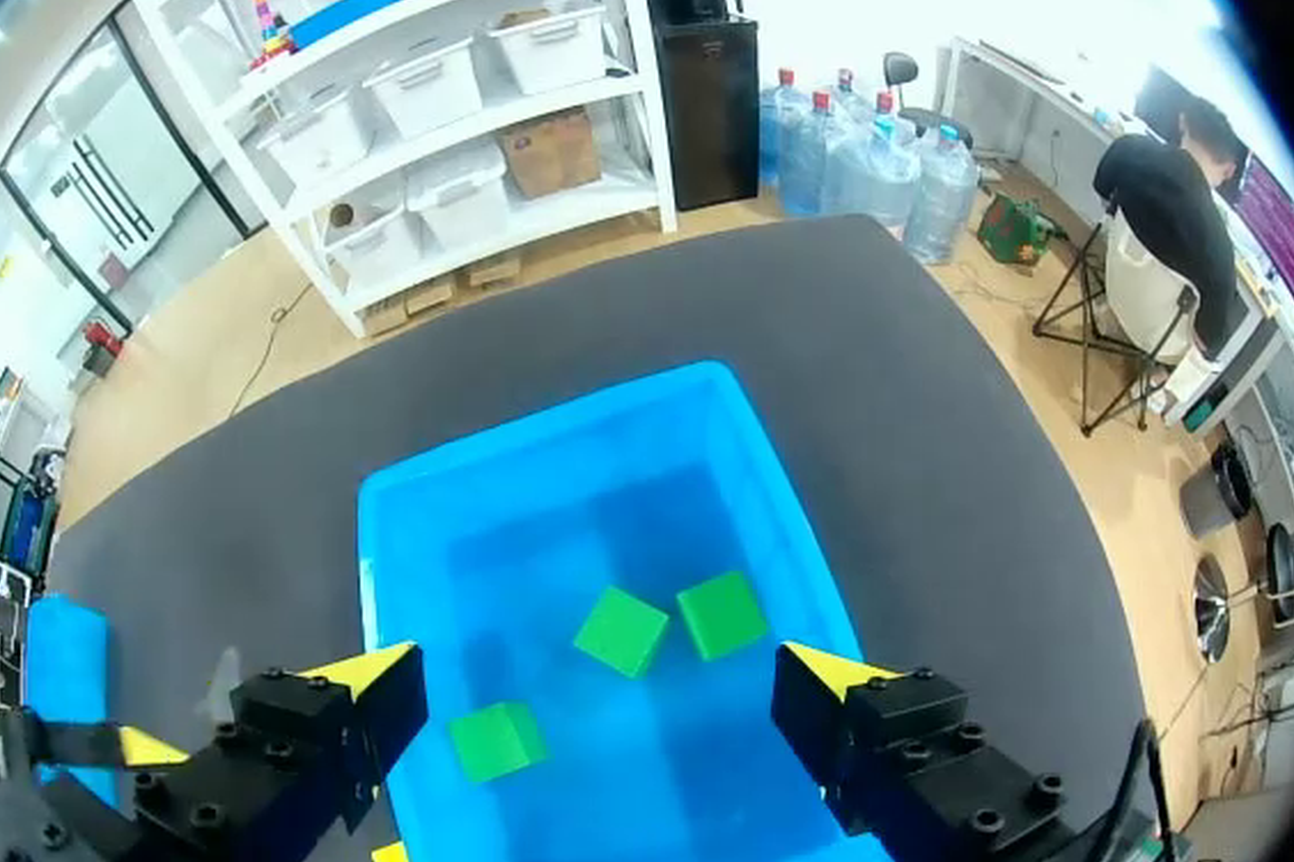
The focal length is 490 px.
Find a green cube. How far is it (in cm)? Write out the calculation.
Position in the image: (625, 629)
Endpoints: (591, 614), (655, 650)
Apparent size = sqrt((655 - 591)^2 + (650 - 614)^2) = 73 px
True size: about 3.0 cm
Depth = focal length * true size / apparent size = 490 * 3.0 / 73 = 20.1 cm
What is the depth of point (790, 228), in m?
0.33
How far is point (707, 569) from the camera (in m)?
0.22
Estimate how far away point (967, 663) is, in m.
0.18
